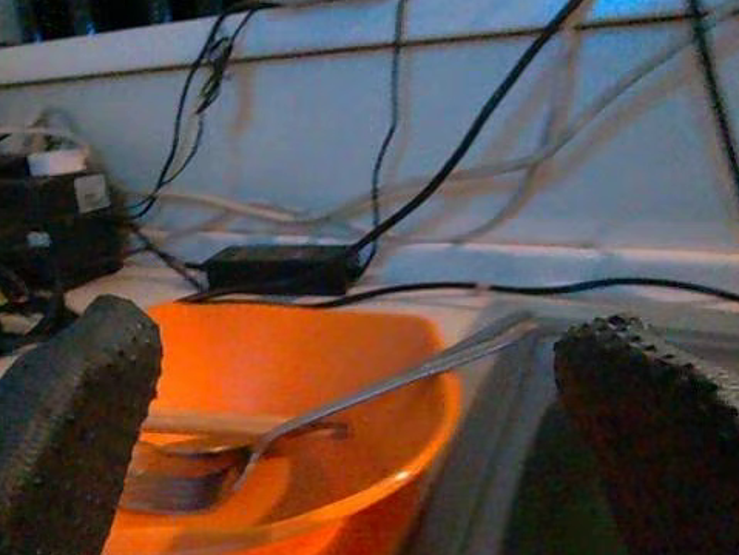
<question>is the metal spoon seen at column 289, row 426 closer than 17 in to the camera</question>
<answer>Yes.</answer>
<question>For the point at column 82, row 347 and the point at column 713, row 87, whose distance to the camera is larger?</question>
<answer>The point at column 713, row 87.</answer>
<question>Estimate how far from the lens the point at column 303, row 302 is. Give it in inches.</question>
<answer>19.7 in.</answer>
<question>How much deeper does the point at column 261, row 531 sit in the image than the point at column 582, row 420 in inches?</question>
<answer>2.6 in.</answer>
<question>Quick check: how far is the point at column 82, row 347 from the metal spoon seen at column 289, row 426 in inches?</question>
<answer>7.1 in.</answer>
